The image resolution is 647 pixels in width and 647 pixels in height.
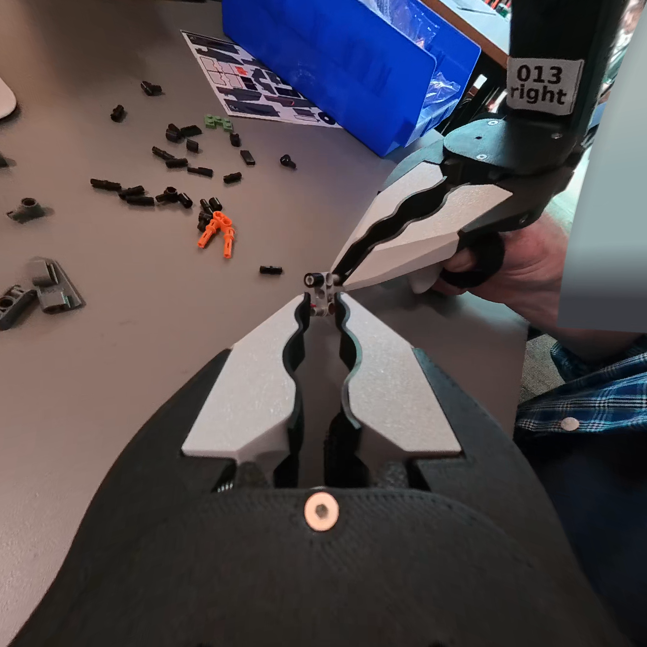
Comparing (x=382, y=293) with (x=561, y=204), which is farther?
(x=561, y=204)

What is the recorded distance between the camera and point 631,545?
13.1cm

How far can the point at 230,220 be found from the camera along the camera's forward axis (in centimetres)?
20.1

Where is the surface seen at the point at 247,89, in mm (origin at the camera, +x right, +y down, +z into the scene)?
(-87, -265, 308)

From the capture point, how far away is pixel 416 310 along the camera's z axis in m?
0.240

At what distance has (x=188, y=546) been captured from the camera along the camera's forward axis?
45 millimetres

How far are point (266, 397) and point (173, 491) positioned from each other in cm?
2.9

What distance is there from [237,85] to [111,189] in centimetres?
21.9

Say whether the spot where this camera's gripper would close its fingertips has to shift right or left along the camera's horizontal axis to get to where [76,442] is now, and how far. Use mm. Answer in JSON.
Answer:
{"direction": "left", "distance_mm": 111}

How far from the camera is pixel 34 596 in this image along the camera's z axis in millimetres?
98

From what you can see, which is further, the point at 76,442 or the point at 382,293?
the point at 382,293

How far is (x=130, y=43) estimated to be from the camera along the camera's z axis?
27.1 centimetres

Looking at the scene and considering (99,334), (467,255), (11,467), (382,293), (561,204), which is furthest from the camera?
(561,204)

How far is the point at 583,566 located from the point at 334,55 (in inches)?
18.16

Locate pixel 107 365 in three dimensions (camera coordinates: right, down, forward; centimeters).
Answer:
(-11.1, 2.2, 13.9)

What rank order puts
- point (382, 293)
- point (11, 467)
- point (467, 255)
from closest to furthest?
point (11, 467)
point (467, 255)
point (382, 293)

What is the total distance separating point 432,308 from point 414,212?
10.3 cm

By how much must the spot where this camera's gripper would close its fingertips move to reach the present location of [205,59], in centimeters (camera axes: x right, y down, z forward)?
(-13.3, -28.1, 15.3)

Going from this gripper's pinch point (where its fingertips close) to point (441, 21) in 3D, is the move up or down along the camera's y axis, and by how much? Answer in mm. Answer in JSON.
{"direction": "up", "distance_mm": 398}

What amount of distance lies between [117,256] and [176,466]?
160 mm

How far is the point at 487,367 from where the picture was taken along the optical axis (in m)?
0.238

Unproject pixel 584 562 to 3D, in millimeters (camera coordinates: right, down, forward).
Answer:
(133, 121, 138)

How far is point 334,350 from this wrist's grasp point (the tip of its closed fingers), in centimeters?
5.3

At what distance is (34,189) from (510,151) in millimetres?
289

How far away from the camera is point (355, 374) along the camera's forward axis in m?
0.084

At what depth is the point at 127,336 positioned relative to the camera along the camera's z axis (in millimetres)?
149

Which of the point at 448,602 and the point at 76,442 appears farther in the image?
the point at 76,442
